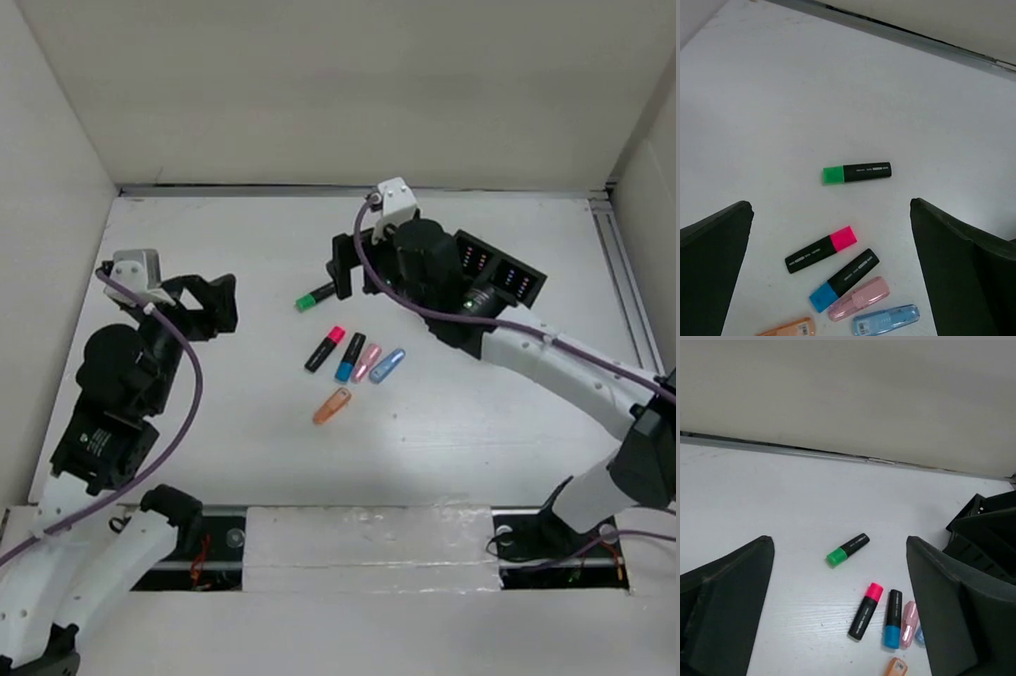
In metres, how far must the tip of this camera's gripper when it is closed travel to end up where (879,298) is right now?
0.266

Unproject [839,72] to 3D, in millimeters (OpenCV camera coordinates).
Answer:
(-15, -179, 519)

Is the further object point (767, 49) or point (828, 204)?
point (767, 49)

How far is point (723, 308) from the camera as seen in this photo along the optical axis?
0.109 m

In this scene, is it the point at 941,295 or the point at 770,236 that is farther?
the point at 770,236

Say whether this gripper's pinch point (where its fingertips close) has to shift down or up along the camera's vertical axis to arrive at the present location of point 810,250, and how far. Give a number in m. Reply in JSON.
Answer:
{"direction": "down", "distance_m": 0.095}

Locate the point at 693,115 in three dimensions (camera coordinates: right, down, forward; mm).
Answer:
(-292, -99, 512)

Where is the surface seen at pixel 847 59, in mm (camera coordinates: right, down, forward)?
(-2, -207, 530)

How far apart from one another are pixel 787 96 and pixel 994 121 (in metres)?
0.356

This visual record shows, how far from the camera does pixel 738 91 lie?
0.524m

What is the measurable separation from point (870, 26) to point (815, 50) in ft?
0.406

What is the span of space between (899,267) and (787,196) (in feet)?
0.643

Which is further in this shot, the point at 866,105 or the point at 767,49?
the point at 767,49

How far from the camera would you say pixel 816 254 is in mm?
381

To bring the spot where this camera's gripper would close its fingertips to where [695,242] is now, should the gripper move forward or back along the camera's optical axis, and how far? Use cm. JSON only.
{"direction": "back", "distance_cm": 5.9}

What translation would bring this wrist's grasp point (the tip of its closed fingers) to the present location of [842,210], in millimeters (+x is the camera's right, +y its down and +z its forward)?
(0, 43, 267)

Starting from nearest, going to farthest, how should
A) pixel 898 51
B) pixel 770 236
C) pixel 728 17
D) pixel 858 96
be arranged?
pixel 770 236, pixel 858 96, pixel 898 51, pixel 728 17

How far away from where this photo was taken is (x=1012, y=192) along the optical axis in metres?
0.402

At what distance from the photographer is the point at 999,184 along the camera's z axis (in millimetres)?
409

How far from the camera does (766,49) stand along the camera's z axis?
0.562 meters

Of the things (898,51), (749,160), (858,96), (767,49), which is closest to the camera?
(749,160)

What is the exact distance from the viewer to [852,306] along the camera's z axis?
36.0 cm

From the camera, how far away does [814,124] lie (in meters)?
0.478

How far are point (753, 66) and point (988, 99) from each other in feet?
1.443

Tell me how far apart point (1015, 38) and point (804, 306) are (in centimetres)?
52.5

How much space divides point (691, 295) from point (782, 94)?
46.6 centimetres

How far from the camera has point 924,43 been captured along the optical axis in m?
0.530
